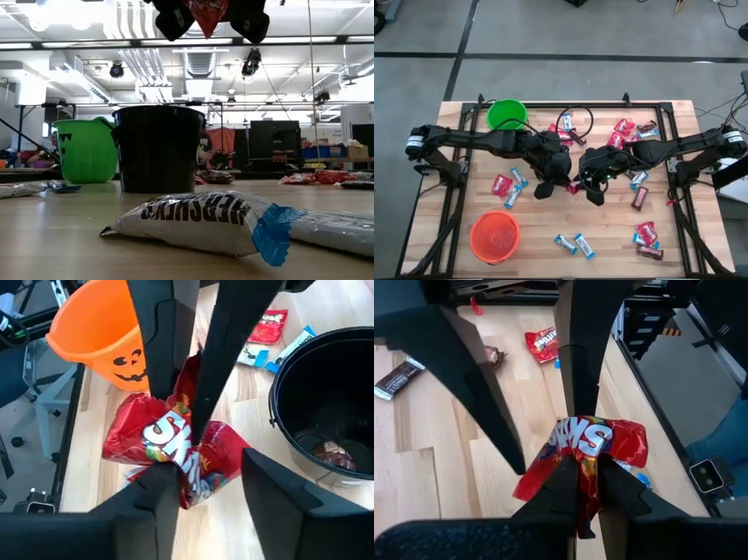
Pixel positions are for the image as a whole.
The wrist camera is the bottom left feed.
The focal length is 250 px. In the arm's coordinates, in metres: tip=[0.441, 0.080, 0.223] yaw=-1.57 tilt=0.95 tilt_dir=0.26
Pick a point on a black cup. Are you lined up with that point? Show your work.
Black cup: pixel (358, 404)
Where the gripper would land, going straight down: (219, 462)
Error right in the image: about 0.131 m
Error up in the image: about 0.137 m
Image right, in the arm's axes = (cos(yaw), sin(yaw)) = (cos(-1.57), sin(-1.57)) = (0.001, -1.000)
Image up, in the arm's axes = (-sin(yaw), cos(yaw)) = (1.000, 0.001)
Move = error right * image right + error up * image up = 0.131 * (0.001, -1.000) + 0.137 * (1.000, 0.001) = (0.137, -0.131) m
Goal = tip + move = (0.441, 0.080) + (0.137, -0.131) = (0.578, -0.051) m
Distance to move = sqrt(0.137^2 + (-0.131)^2) = 0.190 m
Lined up (within 0.02 m)? 0.190 >= 0.02, so no
